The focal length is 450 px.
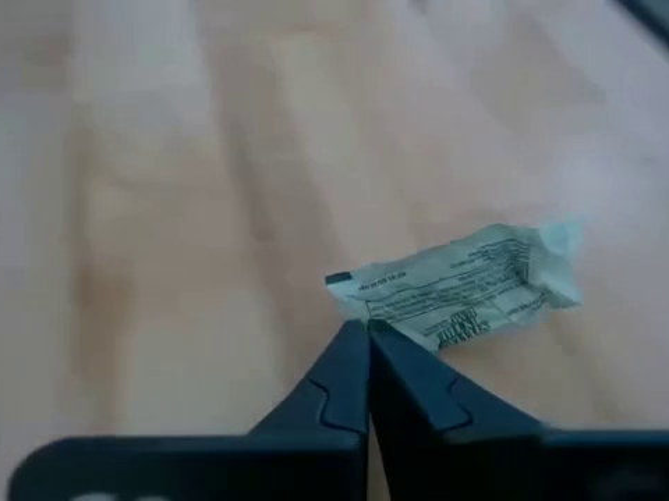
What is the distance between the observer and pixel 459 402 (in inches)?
2.59

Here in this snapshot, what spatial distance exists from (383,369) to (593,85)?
16.0 cm

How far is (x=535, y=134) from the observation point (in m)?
0.163

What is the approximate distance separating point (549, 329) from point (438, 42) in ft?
0.420

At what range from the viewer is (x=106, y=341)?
109 mm

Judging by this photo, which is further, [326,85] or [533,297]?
[326,85]

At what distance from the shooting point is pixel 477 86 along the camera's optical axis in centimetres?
17.5

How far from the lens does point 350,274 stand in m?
0.113

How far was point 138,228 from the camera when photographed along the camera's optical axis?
0.128m

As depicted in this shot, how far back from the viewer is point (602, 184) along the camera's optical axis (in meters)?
0.152

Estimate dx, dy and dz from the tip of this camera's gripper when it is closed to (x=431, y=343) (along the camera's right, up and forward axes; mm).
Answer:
(17, -2, 0)

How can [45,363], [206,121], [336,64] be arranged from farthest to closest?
[336,64], [206,121], [45,363]

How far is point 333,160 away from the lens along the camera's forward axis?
0.148m

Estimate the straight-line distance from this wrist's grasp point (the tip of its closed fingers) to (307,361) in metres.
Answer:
0.015

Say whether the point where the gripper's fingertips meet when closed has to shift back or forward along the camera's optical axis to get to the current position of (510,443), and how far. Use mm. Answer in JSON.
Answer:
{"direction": "back", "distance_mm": 68}

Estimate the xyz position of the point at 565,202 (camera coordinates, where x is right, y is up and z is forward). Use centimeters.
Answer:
(7.3, 1.5, 14.6)

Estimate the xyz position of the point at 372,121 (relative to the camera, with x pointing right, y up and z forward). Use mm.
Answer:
(13, 45, 159)

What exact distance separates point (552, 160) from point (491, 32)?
2.95 inches

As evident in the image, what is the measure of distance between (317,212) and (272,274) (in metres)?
0.025

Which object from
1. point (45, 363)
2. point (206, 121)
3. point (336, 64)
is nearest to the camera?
point (45, 363)

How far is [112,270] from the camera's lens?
0.120m

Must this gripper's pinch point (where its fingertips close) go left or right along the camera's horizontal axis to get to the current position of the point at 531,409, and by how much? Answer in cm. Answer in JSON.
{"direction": "right", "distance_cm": 4.1}

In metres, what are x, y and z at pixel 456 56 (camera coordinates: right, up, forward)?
(0.049, 0.079, 0.184)

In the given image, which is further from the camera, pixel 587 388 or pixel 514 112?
pixel 514 112

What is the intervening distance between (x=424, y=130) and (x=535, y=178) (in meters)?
0.040

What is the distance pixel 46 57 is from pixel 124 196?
79 mm
